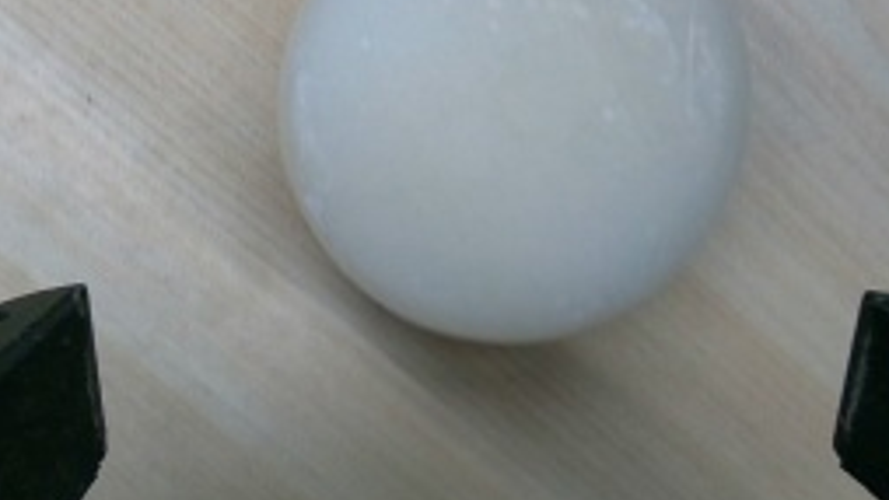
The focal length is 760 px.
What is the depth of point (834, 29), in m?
0.130
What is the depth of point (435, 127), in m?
0.101
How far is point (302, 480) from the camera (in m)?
0.150
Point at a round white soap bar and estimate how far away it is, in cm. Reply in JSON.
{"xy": [519, 78], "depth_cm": 10.0}
